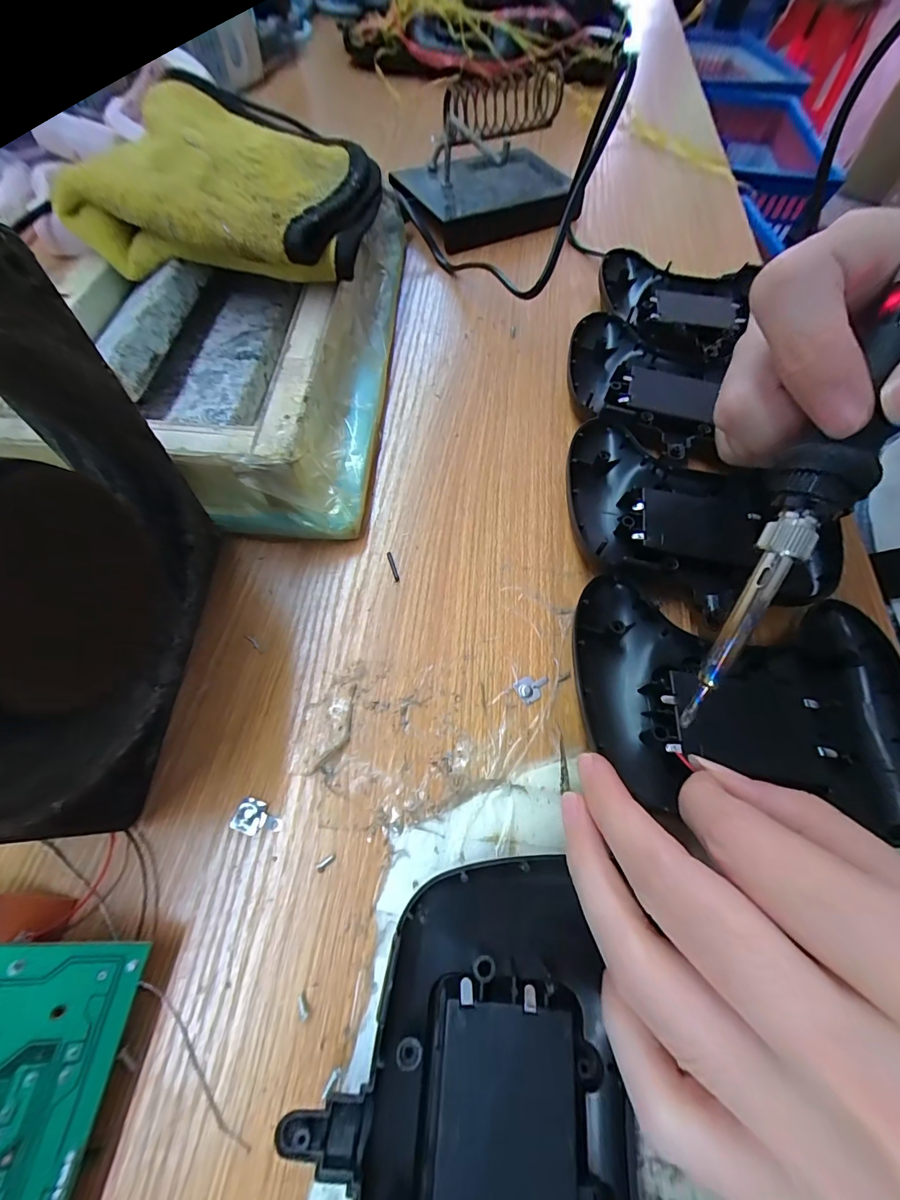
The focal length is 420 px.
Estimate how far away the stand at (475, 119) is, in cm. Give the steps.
Edge pixels: (476, 76), (476, 248)
True size ≈ 13.2 cm
Apparent size = 248 - 76 = 172 px
Distance = focal length · true size / apparent size = 420 · 13.2 / 172 = 32.2 cm
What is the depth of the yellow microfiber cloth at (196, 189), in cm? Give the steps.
Edge pixels: (53, 179), (381, 179)
True size ≈ 18.0 cm
Apparent size = 381 - 53 = 328 px
Distance = focal length · true size / apparent size = 420 · 18.0 / 328 = 23.0 cm
